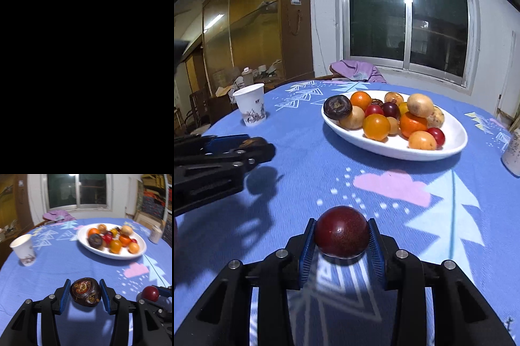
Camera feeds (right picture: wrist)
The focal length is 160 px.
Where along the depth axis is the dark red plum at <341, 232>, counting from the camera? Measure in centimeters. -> 10.0 cm
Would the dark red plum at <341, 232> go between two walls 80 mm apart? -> Yes
